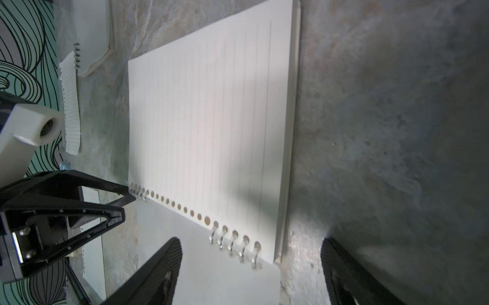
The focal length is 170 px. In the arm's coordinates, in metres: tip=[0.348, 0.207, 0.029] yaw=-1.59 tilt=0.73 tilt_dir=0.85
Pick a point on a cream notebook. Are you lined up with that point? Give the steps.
Cream notebook: pixel (213, 86)
Spot straight below the gripper: (271, 229)
Gap right in the picture ≈ -0.050 m
Gap up in the picture ≈ 0.099 m
Picture right, in the arm's axes = (cos(yaw), sin(yaw)) = (cos(-1.59), sin(-1.59)) = (-0.019, -1.000)
Picture up, in the arm's axes = (-sin(yaw), cos(yaw)) = (1.000, -0.019)
Move = gap right · picture right + gap up · picture up = -0.050 · (-0.019, -1.000) + 0.099 · (1.000, -0.019) = (0.100, 0.048) m
Target = tip + move = (0.348, 0.207) + (0.100, 0.048) = (0.448, 0.255) m
Length of the move = √(0.100² + 0.048²) = 0.111 m
Lined up (within 0.02 m)? 0.111 ≥ 0.02, so no
